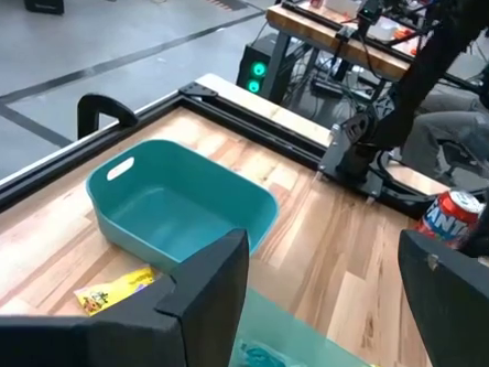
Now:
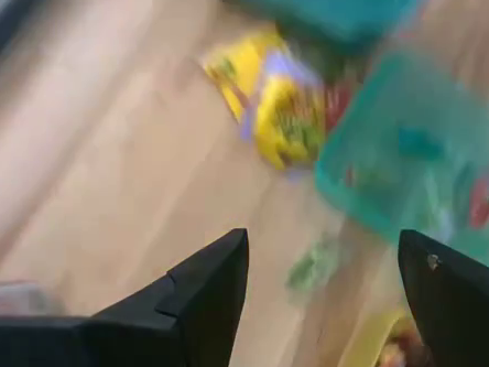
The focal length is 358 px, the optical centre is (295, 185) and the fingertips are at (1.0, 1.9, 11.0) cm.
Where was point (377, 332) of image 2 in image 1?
out of view
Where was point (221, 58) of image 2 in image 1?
[97, 291]
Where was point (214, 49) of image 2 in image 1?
[93, 284]
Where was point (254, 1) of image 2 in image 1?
[135, 249]
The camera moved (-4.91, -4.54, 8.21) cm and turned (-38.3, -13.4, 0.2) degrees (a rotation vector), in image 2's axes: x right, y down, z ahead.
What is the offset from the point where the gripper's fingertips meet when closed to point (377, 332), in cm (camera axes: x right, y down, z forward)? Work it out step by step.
Match in image 1: out of view, so can't triangulate
Depth by eye ≈ 23.9 cm
Right of the camera = (x − centre x) × depth ÷ focal length = (377 − 295) × 23.9 ÷ 358 = 5.5 cm
Down from the camera = (y − centre y) × depth ÷ focal length = (332 − 185) × 23.9 ÷ 358 = 9.8 cm
Offset = (right, down, depth) − fingertips = (5.5, 9.8, 23.9) − (1.0, 1.9, 11.0) = (4.5, 7.9, 12.9) cm
Between the fingers? no
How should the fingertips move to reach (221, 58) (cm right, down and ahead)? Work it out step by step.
Match in image 1: (97, 291)
Lens distortion: small, but there's too little parallax to triangulate reliably
Depth by eye ≈ 30.4 cm
Right of the camera = (x − centre x) × depth ÷ focal length = (221 − 295) × 30.4 ÷ 358 = -6.3 cm
Down from the camera = (y − centre y) × depth ÷ focal length = (58 − 185) × 30.4 ÷ 358 = -10.8 cm
Offset = (right, down, depth) − fingertips = (-6.3, -10.8, 30.4) − (1.0, 1.9, 11.0) = (-7.3, -12.7, 19.4) cm
Between the fingers? no
